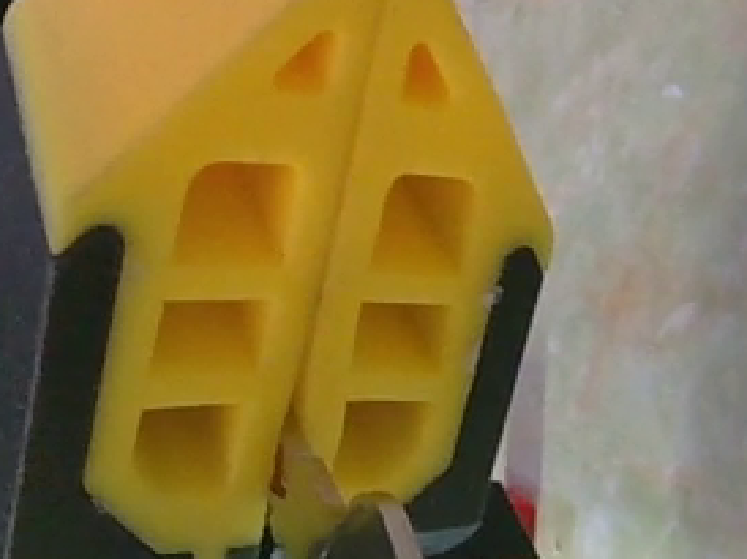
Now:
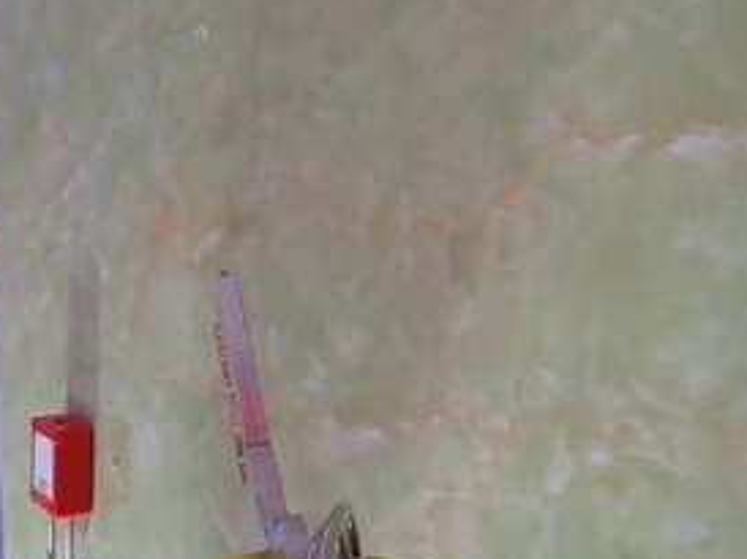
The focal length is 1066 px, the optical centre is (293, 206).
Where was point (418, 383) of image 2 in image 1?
out of view
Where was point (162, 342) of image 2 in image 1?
[616, 423]
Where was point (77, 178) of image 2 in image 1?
hidden
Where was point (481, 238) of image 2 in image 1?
out of view
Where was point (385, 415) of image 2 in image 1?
out of view
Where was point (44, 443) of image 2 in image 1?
hidden
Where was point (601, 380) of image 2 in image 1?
out of view
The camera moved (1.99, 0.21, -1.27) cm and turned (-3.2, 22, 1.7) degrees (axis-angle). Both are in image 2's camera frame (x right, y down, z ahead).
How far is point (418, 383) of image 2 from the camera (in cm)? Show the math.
Match in image 1: out of view, so can't triangulate
Depth by eye ≈ 32.5 cm
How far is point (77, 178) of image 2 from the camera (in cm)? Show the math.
Match in image 1: hidden, so can't triangulate
Depth by eye ≈ 55.7 cm
